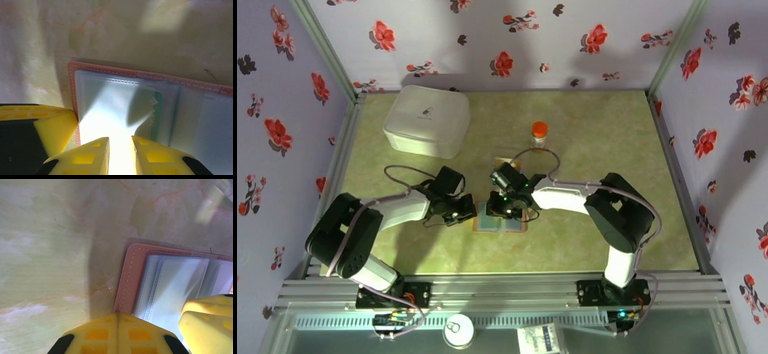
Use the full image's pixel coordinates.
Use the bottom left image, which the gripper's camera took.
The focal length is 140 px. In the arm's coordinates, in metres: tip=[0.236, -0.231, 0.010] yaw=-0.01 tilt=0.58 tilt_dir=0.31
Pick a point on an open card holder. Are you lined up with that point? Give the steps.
Open card holder: at (128, 274)
Going straight down, the gripper lands at: (117, 311)
Offset right in the image ≈ 0.005 m
Offset up in the image ≈ 0.026 m
Image right, in the arm's axes = (cos(yaw), sin(yaw)) = (cos(-0.01), sin(-0.01)) = (1.000, -0.010)
Image up, in the arm's axes = (-sin(yaw), cos(yaw)) = (0.010, 1.000)
Move = offset right · image right + offset up · image up = 0.005 · (1.000, -0.010) + 0.026 · (0.010, 1.000) = (0.005, 0.026) m
New position = tip + move = (0.236, -0.231) + (0.005, 0.026) = (0.241, -0.205) m
Distance to move = √(0.005² + 0.026²) = 0.026 m
Lined up (within 0.02 m)? 0.026 ≥ 0.02, so no
